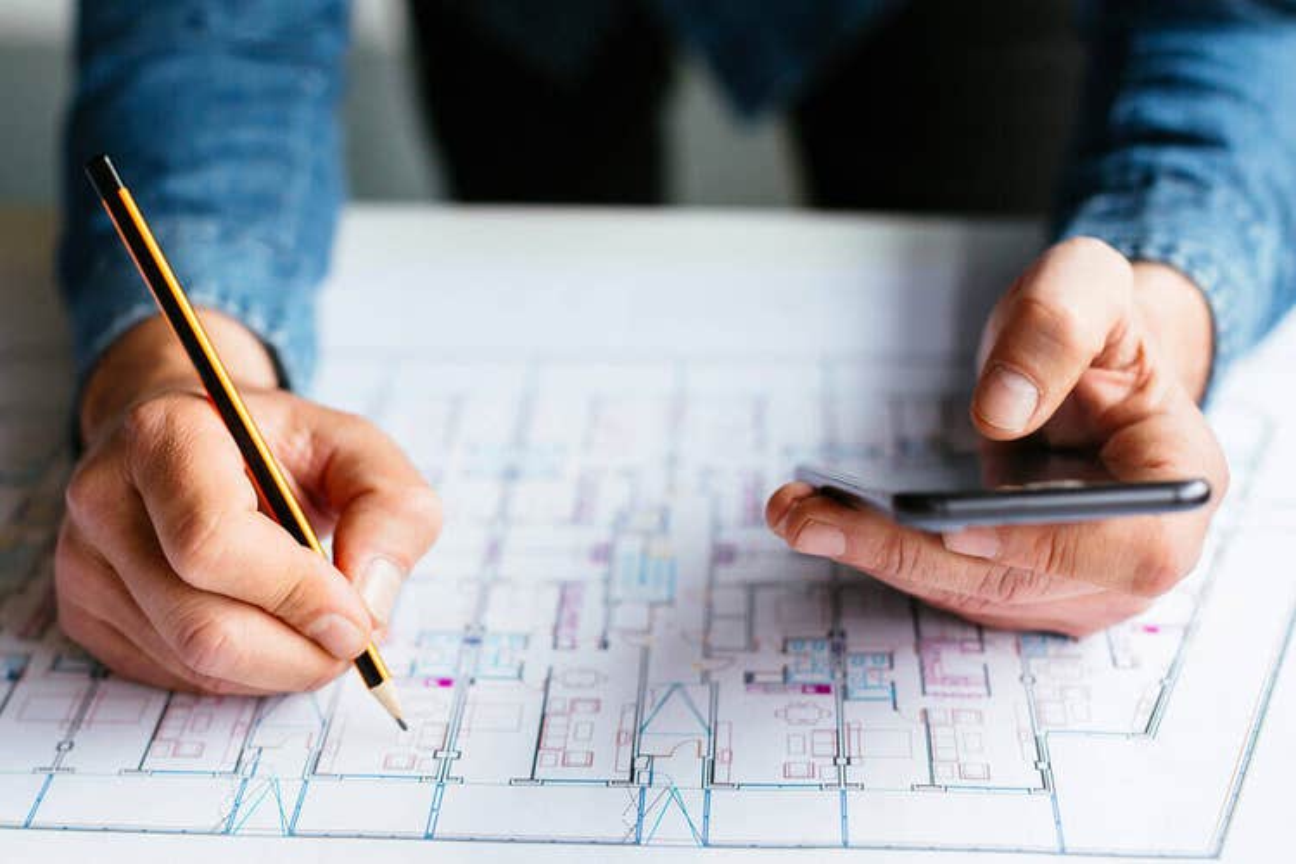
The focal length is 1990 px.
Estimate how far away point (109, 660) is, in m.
0.59
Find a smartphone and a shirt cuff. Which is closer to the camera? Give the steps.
Smartphone: at (1001, 489), depth ≈ 49.5 cm
Shirt cuff: at (204, 289), depth ≈ 67.3 cm
Compare the depths: 49.5 < 67.3
Closer: smartphone
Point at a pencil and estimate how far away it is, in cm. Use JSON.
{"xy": [220, 394], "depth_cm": 55.1}
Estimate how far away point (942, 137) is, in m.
0.91
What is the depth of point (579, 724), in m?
0.57
